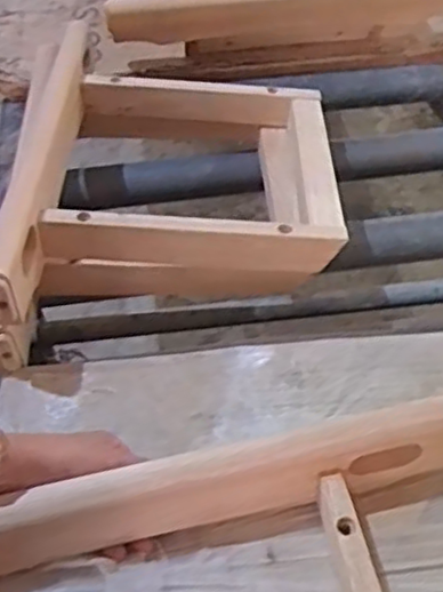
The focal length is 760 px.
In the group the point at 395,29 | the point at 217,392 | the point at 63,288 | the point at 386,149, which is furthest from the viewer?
the point at 395,29

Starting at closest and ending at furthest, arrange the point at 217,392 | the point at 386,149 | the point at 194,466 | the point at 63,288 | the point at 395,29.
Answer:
1. the point at 194,466
2. the point at 217,392
3. the point at 63,288
4. the point at 386,149
5. the point at 395,29

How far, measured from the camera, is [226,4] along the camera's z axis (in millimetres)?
965

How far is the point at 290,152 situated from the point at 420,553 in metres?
0.471

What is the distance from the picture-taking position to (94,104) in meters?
0.889

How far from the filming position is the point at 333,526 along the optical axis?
57.0 cm

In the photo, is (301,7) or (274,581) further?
(301,7)

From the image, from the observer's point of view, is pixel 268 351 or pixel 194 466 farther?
pixel 268 351

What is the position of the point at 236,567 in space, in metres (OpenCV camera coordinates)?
(0.011, 0.202, 0.590)

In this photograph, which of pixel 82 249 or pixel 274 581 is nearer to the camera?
pixel 274 581

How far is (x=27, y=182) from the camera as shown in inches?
28.57

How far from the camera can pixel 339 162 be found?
968mm

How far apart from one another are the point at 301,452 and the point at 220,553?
10.3 centimetres

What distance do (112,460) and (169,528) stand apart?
69 mm

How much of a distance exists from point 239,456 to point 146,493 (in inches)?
2.83

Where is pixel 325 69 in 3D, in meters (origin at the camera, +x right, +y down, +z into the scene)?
(0.148, -0.322, 1.064)

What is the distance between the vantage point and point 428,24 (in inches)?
41.83

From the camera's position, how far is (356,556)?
21.76 inches

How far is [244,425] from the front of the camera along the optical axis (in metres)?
0.663

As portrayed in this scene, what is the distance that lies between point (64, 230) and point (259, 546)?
0.325m

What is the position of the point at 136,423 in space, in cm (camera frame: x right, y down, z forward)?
(-7.4, 10.9, 66.8)

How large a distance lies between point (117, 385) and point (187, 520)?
5.80 inches

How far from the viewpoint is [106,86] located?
890 mm
